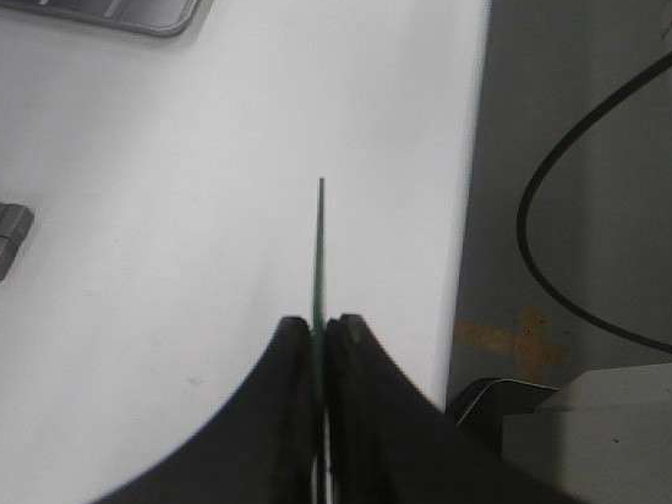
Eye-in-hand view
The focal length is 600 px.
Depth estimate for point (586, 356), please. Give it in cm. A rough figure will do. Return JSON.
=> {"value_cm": 106}
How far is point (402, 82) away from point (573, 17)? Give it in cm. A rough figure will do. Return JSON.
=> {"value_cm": 124}
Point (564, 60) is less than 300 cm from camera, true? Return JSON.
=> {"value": true}
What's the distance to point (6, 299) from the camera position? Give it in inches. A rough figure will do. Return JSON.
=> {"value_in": 11}
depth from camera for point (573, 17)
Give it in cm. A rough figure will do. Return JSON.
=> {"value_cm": 140}
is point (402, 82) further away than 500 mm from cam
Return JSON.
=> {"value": false}
